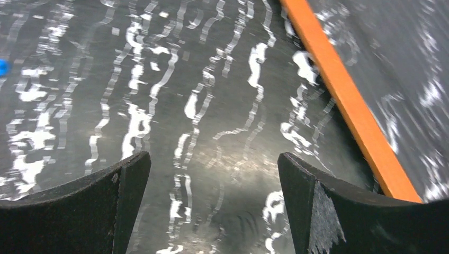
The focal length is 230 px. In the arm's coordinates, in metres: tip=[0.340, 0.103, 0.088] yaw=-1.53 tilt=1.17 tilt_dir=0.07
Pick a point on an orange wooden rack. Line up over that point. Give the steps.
Orange wooden rack: at (349, 100)
Where the gripper would land: (221, 169)
Error right in the picture ~ 0.118 m
Error up in the picture ~ 0.056 m
Picture right, in the arm's axes = (cos(yaw), sin(yaw)) = (cos(-1.53), sin(-1.53)) = (0.041, -0.999)
Picture up, in the arm's axes = (-sin(yaw), cos(yaw)) = (0.999, 0.041)
Move = error right * picture right + error up * picture up = 0.118 * (0.041, -0.999) + 0.056 * (0.999, 0.041) = (0.061, -0.116) m
Goal = tip + move = (0.340, 0.103) + (0.061, -0.116) = (0.401, -0.013) m
Length of the move = sqrt(0.061**2 + (-0.116)**2) = 0.131 m
Lined up already (within 0.02 m)? 0.131 >= 0.02, so no
